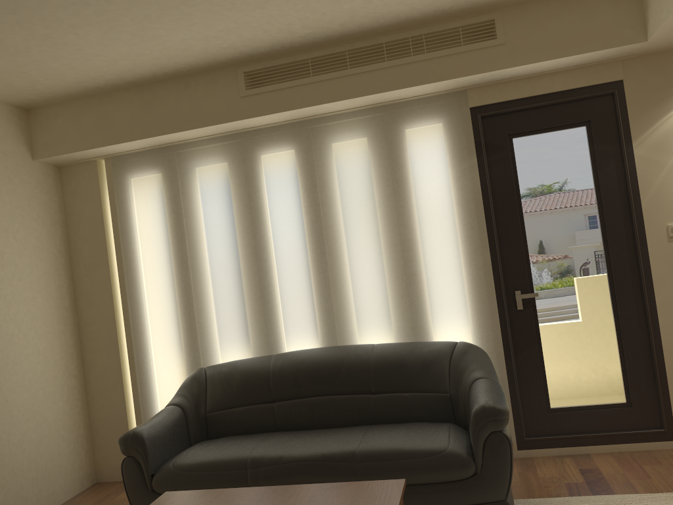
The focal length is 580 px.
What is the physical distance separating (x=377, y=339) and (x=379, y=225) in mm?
825

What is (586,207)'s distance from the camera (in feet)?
13.1

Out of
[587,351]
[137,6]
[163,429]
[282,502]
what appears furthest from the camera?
[587,351]

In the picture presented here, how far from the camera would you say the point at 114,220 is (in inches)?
185

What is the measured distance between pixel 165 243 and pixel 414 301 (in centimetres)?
199

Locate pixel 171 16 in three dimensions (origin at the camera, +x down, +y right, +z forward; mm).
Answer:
(-1337, -938, 3308)

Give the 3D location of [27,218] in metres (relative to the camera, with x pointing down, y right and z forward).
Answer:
(-0.25, -2.32, 4.38)

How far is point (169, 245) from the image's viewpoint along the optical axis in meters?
4.58

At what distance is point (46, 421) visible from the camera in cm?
428

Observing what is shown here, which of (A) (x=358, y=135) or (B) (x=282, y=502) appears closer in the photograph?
(B) (x=282, y=502)

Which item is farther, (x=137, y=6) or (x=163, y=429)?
(x=163, y=429)

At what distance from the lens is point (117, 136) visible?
172 inches

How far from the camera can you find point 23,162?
4.41 metres

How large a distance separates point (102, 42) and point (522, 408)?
143 inches

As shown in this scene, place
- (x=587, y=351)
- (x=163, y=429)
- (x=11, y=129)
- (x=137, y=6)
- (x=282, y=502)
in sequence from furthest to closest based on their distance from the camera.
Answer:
1. (x=11, y=129)
2. (x=587, y=351)
3. (x=163, y=429)
4. (x=137, y=6)
5. (x=282, y=502)

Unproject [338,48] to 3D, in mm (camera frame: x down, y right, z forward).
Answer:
(-1395, 11, 3998)

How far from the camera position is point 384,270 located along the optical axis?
4.22 metres

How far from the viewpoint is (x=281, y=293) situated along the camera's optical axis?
14.4 ft

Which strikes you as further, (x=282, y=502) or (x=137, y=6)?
(x=137, y=6)

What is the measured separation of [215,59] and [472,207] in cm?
205

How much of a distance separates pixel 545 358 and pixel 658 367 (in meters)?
0.70

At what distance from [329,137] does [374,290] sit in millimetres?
1181

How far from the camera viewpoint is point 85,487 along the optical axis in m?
4.59
